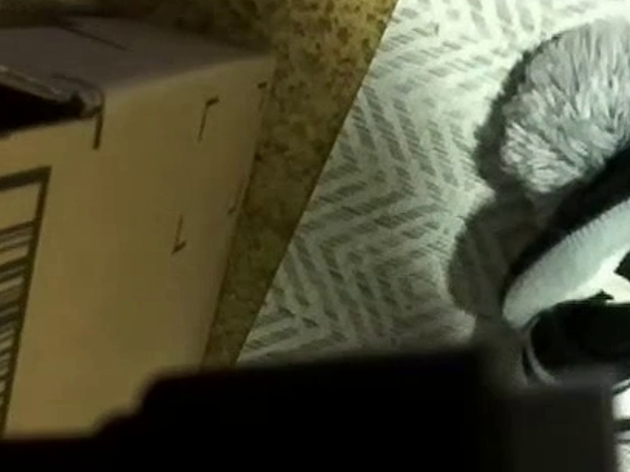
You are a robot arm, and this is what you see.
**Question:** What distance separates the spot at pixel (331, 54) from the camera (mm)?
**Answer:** 444 mm

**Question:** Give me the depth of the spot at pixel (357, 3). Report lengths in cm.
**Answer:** 43.9 cm

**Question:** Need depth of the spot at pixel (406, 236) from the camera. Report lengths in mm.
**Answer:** 453 mm

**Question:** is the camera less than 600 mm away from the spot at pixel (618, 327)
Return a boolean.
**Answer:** True

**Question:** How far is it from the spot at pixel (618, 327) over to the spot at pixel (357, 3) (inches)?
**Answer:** 6.4 in

